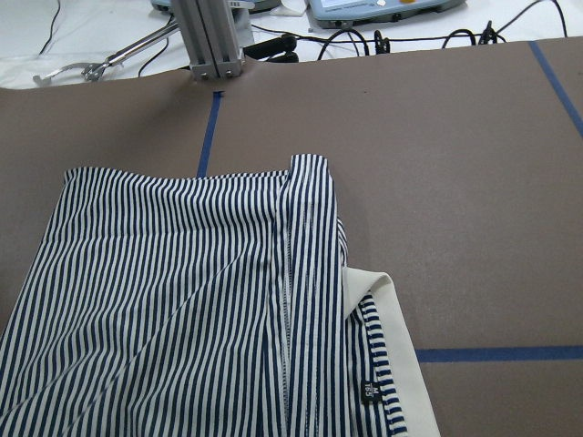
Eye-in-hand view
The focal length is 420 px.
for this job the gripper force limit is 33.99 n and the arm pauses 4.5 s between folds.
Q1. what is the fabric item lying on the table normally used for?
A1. it looks like a garment, so it's normally used for wearing.

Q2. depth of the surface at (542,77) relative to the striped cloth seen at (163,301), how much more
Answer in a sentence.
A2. Depth difference is 127 mm.

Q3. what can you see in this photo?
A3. a striped garment on a brown table with blue tape lines, plus a metal post, black cables and some pale devices behind it.

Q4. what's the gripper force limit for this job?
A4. 33.99 n

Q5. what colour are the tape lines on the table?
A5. dark blue

